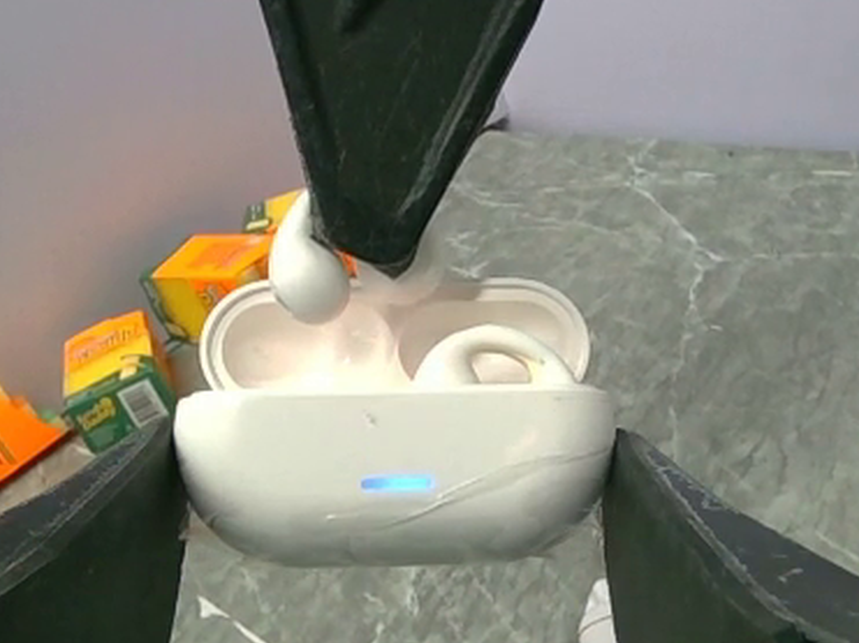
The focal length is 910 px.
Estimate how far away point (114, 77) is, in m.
0.754
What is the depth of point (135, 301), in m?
0.817
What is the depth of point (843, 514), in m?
0.450
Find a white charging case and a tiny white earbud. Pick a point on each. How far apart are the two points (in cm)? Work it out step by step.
White charging case: pixel (318, 461), depth ≈ 13.0 cm
Tiny white earbud: pixel (309, 278), depth ≈ 13.9 cm
Offset across the image ≈ 2.7 cm
Depth offset = 13.9 − 13.0 = 0.9 cm
Total distance = √(offset across the image² + depth offset²) = √(2.7² + 0.9²) = 2.8 cm
